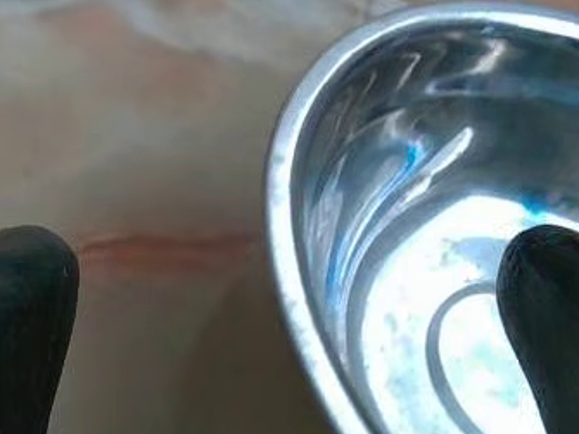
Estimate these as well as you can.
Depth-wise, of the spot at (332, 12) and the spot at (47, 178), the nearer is the spot at (47, 178).
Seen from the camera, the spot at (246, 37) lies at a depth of 214 mm.
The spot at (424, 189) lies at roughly 164 mm from the camera.
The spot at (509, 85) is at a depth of 159 mm.
